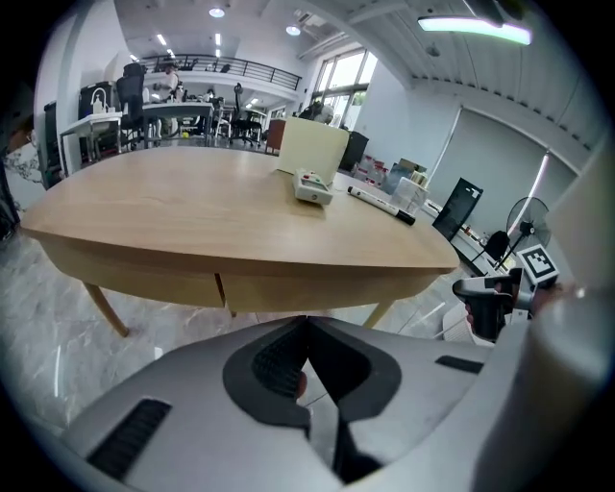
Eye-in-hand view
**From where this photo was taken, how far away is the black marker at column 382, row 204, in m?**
0.251 meters.

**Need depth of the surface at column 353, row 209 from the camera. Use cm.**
19.5 centimeters.

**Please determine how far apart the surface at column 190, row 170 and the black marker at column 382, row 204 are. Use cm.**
32.8 centimeters.

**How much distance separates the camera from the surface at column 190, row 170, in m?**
0.169 meters.

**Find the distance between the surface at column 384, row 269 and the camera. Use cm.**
11.2 centimeters.

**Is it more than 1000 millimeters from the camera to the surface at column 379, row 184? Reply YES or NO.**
YES.

